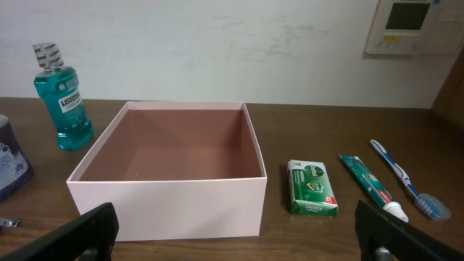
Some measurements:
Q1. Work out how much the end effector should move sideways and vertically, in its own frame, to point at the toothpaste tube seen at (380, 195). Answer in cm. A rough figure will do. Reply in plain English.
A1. In the end effector's frame, pointing the fingers straight at the toothpaste tube seen at (380, 195) calls for a shift of 20 cm right and 14 cm down.

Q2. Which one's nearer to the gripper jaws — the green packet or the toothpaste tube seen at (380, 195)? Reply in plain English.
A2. Comparing the green packet with the toothpaste tube seen at (380, 195), the fingertips are nearer to the green packet.

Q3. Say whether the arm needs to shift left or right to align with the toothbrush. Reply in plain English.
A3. To center on the toothbrush, the arm must translate right.

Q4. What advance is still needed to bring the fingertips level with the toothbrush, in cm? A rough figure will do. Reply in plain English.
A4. In the gripper's forward direction, the gap from the tips to the toothbrush measures 17 cm.

